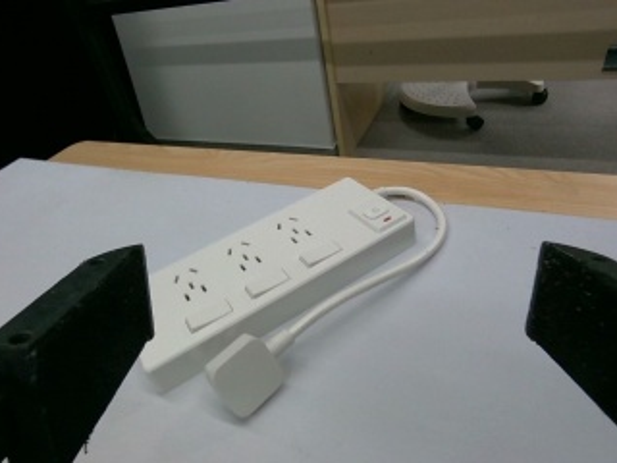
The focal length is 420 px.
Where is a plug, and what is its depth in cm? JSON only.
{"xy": [243, 371], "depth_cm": 23.3}
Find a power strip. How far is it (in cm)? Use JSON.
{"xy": [261, 274], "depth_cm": 29.6}
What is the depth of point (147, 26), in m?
1.567
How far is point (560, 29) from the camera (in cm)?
114.1
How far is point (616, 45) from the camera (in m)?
1.120
